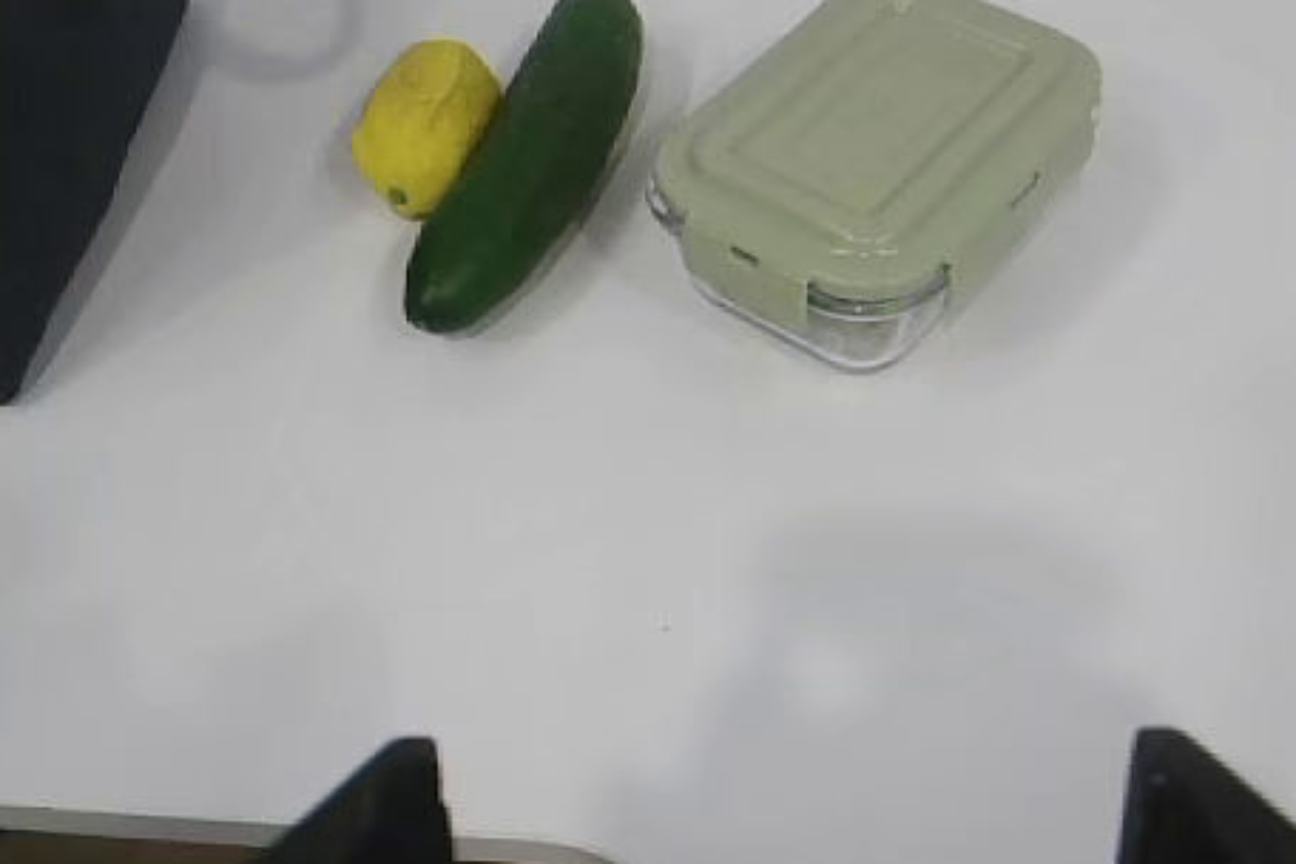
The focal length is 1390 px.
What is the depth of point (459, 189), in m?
0.453
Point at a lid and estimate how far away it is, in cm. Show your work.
Position in the image: (876, 149)
Edge pixels: (720, 289), (1036, 24)
Size in pixels = √((1036 − 720)² + (289 − 24)²) = 412 px
Real size ≈ 13.5 cm
Depth = focal length × real size / size in pixels = 1390 × 13.5 / 412 = 45.5 cm
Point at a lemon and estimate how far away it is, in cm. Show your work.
Position in the image: (433, 103)
Edge pixels: (381, 193), (465, 44)
Size in pixels = √((465 − 381)² + (193 − 44)²) = 171 px
Real size ≈ 5.9 cm
Depth = focal length × real size / size in pixels = 1390 × 5.9 / 171 = 48.0 cm
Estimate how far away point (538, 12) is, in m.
0.564
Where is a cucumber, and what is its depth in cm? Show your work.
Position in the image: (530, 177)
Edge pixels: (484, 139), (587, 200)
Size in pixels = √((587 − 484)² + (200 − 139)²) = 120 px
Real size ≈ 3.8 cm
Depth = focal length × real size / size in pixels = 1390 × 3.8 / 120 = 44.0 cm
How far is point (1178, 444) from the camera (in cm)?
42.7
